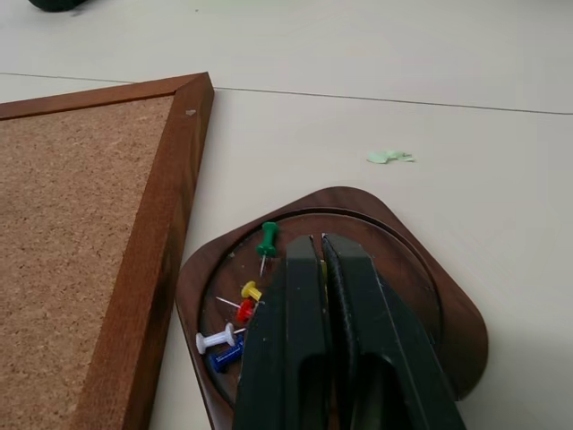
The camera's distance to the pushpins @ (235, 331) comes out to 12.1 cm.
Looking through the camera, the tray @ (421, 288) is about 12.3 cm away.
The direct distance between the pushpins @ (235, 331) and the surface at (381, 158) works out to 11.5 cm.
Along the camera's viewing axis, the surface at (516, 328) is 12.1 cm out.
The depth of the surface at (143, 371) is 11.7 cm.
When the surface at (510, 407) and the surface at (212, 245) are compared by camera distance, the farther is the surface at (212, 245).
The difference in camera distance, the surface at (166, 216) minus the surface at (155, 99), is -6.5 cm.
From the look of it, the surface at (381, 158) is 18.3 cm from the camera.
